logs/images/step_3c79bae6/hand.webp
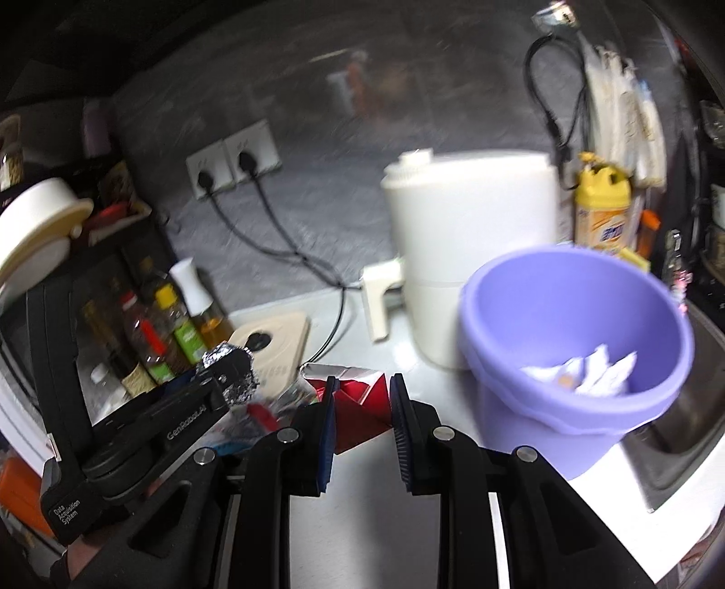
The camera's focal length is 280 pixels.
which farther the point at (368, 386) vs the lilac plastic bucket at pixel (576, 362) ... The lilac plastic bucket at pixel (576, 362).
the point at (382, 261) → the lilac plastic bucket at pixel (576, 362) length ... 0.369 m.
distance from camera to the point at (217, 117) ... 0.355 m.
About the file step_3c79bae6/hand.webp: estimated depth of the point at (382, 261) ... 0.511 m.
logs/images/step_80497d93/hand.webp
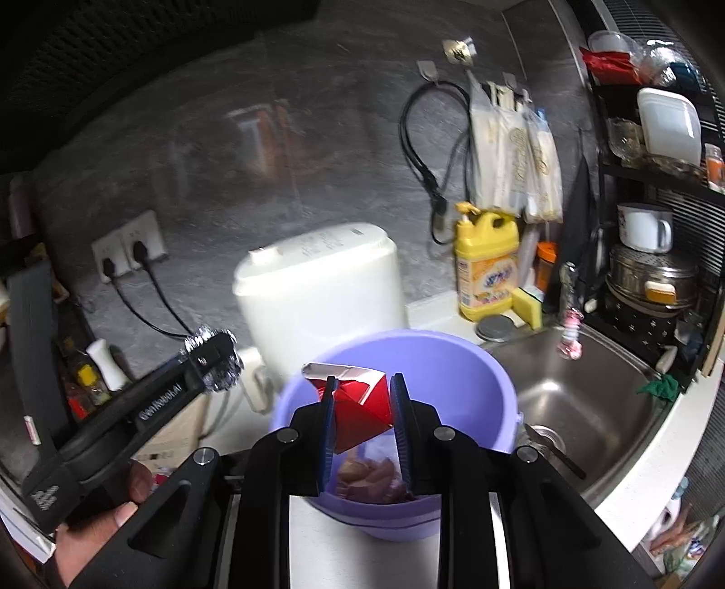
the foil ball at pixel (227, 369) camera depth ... 0.177 m.
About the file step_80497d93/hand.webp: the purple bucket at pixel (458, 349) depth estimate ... 0.255 m.
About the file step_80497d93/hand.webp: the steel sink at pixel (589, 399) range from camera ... 0.425 m.
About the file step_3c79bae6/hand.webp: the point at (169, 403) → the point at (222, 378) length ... 0.065 m.
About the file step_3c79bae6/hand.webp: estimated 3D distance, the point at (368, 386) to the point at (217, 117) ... 0.515 m.
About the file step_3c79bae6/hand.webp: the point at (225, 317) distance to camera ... 0.558 m.
